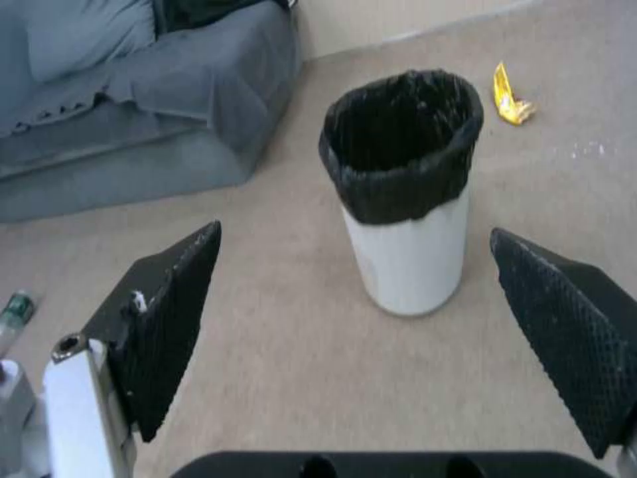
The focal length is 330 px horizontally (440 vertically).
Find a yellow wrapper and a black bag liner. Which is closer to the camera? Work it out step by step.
Yellow wrapper: pixel (516, 111), depth ≈ 80.6 cm
Black bag liner: pixel (399, 138), depth ≈ 60.6 cm
Depths: 60.6 < 80.6
Answer: black bag liner
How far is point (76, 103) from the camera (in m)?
0.98
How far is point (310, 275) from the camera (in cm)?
70.5
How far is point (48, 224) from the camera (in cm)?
128.0
